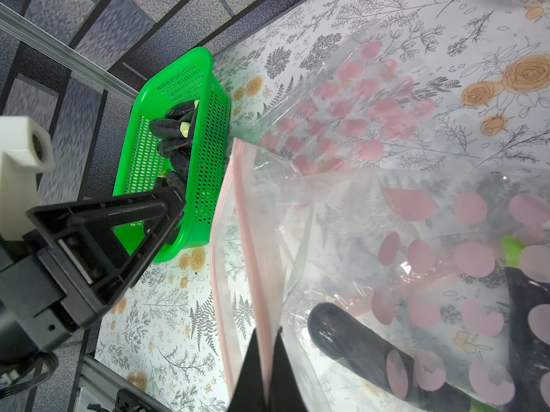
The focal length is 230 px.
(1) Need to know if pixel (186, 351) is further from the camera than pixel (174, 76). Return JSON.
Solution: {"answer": false}
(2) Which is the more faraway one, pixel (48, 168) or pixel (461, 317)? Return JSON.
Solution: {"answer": "pixel (461, 317)"}
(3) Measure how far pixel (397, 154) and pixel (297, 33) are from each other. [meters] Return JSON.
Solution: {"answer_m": 0.304}
